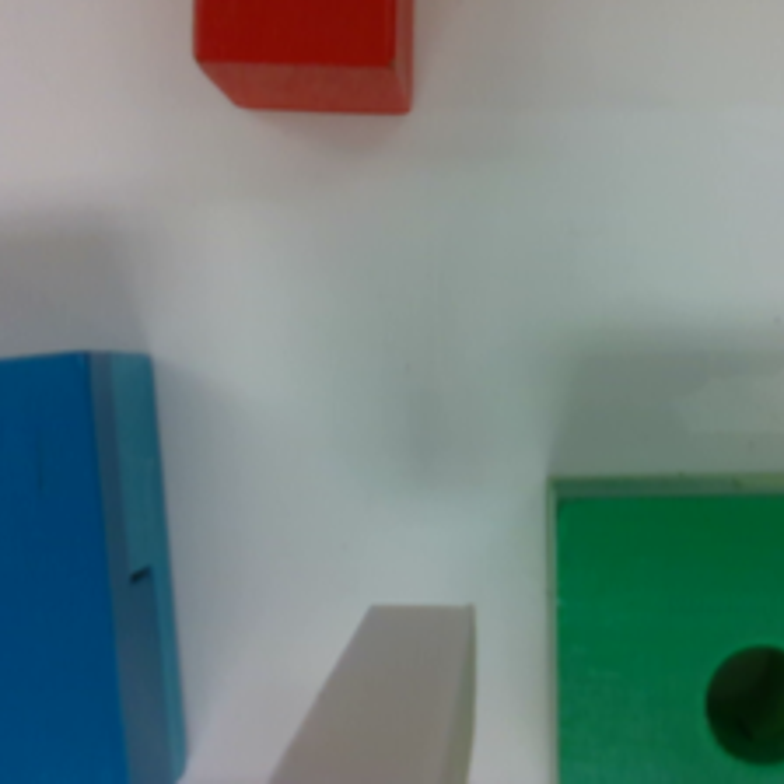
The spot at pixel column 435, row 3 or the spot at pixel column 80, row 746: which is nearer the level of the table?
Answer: the spot at pixel column 435, row 3
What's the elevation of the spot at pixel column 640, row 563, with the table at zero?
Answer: about 29 millimeters
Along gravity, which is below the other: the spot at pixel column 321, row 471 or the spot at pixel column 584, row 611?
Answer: the spot at pixel column 321, row 471
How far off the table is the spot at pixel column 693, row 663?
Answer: about 29 millimeters
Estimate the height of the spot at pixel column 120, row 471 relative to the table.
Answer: about 21 millimeters
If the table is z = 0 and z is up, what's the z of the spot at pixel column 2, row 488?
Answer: about 29 millimeters
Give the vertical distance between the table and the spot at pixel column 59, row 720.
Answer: about 29 millimeters
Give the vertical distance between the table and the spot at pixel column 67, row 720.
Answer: about 29 millimeters
